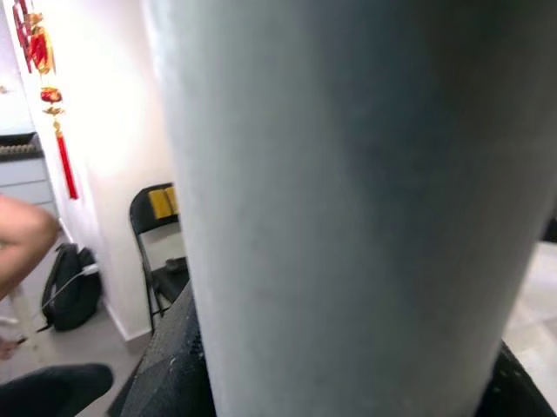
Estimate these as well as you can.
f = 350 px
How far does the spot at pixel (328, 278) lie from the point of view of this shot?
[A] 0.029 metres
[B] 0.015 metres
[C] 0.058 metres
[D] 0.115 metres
C
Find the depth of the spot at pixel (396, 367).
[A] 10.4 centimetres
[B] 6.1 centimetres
B
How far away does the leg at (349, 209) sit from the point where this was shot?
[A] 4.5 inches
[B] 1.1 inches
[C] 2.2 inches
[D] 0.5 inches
C
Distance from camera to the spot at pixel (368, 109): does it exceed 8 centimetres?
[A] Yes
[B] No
B
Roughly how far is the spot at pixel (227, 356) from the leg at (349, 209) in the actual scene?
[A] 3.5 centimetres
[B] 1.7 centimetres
A
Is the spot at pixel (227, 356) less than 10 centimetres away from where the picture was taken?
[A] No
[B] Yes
B
